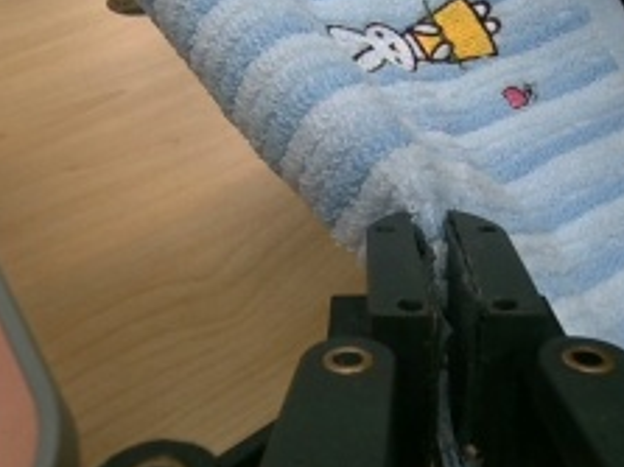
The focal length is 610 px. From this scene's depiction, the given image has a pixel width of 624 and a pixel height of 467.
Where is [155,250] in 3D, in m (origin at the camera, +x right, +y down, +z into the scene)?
(-0.073, 0.008, 0.294)

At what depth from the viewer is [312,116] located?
0.13m

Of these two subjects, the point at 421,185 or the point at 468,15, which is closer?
the point at 421,185

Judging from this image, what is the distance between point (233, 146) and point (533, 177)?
20.7 centimetres

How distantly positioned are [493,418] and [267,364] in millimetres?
177

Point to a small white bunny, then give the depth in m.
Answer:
(376, 48), 0.181 m

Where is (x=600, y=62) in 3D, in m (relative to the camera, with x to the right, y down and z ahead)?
(0.092, -0.055, 0.186)

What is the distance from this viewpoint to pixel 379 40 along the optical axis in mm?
182

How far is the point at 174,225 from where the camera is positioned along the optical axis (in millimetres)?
306

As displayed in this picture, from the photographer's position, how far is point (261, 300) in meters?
0.27

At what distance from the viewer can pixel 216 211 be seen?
1.021 feet

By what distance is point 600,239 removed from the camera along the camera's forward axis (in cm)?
16.9

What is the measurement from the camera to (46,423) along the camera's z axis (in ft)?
0.46

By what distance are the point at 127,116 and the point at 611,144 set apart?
0.908 ft

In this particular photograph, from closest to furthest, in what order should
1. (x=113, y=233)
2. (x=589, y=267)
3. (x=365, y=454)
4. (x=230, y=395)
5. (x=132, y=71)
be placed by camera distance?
1. (x=365, y=454)
2. (x=589, y=267)
3. (x=230, y=395)
4. (x=113, y=233)
5. (x=132, y=71)

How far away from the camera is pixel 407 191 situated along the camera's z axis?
120mm

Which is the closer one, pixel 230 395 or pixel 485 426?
pixel 485 426

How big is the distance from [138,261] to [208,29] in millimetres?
165
